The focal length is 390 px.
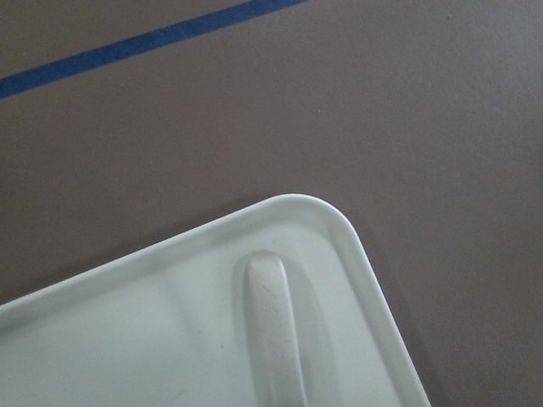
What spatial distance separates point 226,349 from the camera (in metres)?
0.18

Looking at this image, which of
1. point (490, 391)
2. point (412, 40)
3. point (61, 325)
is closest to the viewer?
point (61, 325)

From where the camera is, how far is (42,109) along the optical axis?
191mm

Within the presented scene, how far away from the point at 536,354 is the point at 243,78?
0.698ft

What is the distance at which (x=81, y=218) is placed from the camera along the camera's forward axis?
186 mm

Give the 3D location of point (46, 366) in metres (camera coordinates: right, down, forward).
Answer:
(-0.099, 0.071, 0.172)

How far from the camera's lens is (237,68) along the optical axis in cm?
20.8

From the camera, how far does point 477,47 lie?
230 millimetres

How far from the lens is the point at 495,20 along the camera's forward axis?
234 millimetres

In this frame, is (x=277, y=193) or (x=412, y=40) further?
(x=412, y=40)

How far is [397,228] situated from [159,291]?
12.4 cm

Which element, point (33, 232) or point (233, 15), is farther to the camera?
point (233, 15)

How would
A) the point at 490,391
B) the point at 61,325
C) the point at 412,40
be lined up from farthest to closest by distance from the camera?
the point at 412,40 > the point at 490,391 > the point at 61,325

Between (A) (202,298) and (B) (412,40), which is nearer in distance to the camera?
(A) (202,298)

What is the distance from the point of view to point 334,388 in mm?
188

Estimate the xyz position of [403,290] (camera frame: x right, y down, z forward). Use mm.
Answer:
(68, 43, 203)

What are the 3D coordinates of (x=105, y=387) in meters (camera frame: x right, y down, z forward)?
(-0.074, 0.081, 0.175)

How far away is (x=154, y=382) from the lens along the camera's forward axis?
178 millimetres

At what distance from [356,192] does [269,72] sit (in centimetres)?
7.9

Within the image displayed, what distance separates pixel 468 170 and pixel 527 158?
0.04 m

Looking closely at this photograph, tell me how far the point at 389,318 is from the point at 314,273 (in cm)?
4.2

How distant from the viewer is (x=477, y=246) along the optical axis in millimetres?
212

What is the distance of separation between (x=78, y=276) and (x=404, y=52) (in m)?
0.20
